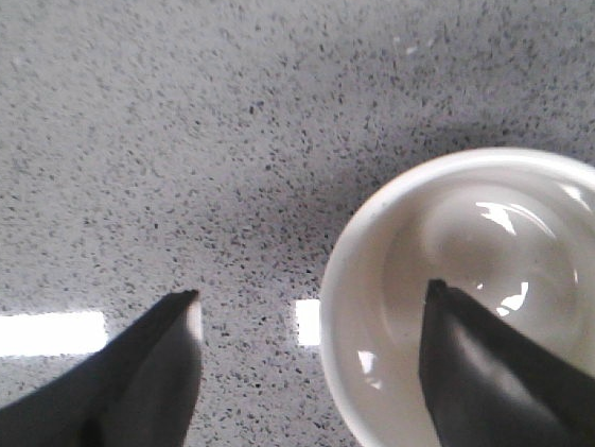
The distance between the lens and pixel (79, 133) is 0.26 m.
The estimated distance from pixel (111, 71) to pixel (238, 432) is 0.18 m.
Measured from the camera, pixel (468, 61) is 0.22 m away.
